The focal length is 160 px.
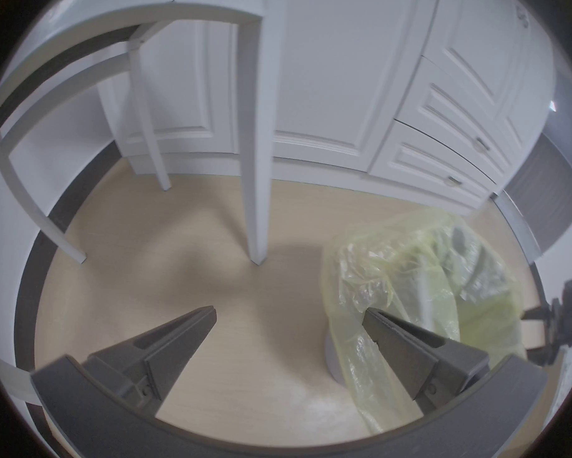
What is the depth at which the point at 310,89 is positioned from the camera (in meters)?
0.286

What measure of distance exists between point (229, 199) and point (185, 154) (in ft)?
0.665

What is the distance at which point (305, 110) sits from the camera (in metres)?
0.325

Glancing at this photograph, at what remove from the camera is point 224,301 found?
0.899 ft

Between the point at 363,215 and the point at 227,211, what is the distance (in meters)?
0.391

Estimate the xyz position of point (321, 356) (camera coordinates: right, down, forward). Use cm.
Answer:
(6.2, 22.3, 23.5)

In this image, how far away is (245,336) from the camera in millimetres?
243

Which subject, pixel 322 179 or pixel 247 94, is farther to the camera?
pixel 322 179

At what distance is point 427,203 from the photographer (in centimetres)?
56.1

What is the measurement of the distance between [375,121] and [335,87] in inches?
5.24

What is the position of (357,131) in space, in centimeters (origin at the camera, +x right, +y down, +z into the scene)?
(18.4, -25.2, 36.1)

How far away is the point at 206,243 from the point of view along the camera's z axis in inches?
13.42

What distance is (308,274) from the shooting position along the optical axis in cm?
33.1

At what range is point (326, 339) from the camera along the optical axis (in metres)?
0.253

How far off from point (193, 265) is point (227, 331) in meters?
0.149

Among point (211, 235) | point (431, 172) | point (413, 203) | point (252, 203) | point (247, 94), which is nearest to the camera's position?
point (247, 94)

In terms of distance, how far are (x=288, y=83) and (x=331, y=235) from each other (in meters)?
0.369

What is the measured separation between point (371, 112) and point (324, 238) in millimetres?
337

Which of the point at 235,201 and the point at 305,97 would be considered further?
the point at 235,201

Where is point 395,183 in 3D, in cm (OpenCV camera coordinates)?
(38.4, -16.2, 49.2)

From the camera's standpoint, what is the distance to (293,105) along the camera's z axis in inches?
12.55

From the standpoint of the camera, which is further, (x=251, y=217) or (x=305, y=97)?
(x=305, y=97)

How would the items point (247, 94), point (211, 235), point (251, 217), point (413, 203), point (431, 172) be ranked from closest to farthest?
point (247, 94) < point (251, 217) < point (211, 235) < point (431, 172) < point (413, 203)
